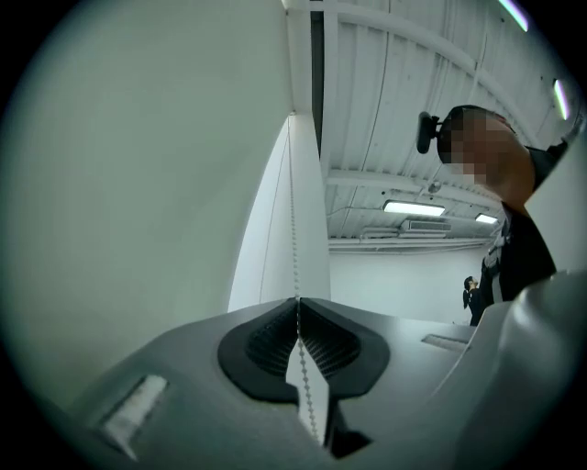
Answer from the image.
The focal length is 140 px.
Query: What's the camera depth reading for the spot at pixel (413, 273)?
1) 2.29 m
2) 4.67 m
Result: 1
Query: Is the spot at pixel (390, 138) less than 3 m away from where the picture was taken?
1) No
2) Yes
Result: 2
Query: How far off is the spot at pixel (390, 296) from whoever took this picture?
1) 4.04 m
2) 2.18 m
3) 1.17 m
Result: 2
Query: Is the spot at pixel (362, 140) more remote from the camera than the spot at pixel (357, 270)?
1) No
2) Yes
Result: 1
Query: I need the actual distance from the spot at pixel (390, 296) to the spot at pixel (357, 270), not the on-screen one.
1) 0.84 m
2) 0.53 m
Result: 1
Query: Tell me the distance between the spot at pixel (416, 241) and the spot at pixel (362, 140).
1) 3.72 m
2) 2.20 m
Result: 2
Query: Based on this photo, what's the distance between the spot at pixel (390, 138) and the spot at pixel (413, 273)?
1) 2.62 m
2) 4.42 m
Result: 1
